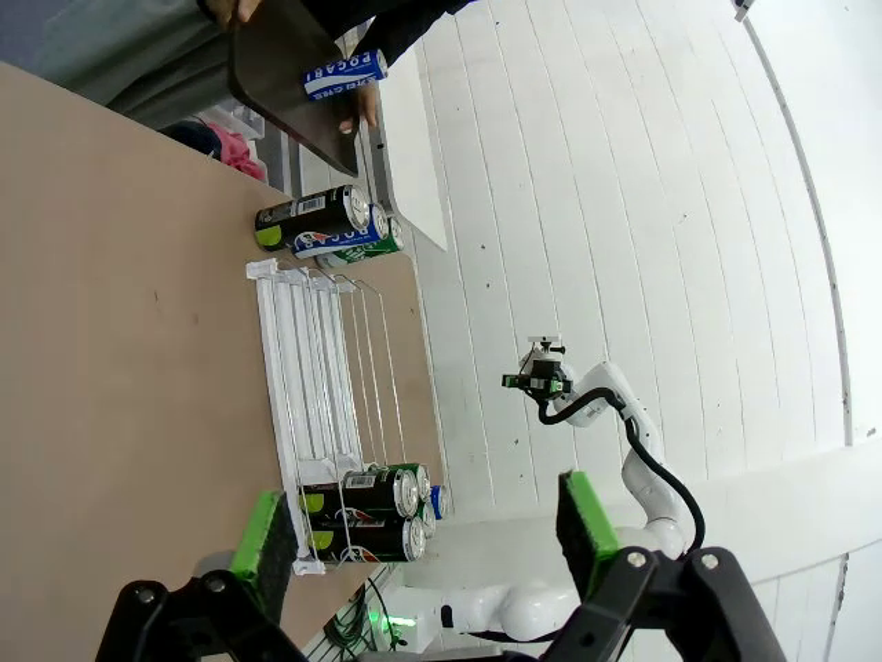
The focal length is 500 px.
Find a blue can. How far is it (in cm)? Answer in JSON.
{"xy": [308, 244], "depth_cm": 61.3}
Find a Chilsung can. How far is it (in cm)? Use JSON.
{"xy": [381, 541], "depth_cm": 53.4}
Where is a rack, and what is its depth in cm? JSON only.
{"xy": [305, 304], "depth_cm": 66.8}
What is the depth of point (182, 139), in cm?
145.2
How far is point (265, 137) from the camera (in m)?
2.167
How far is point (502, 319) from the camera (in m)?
2.136
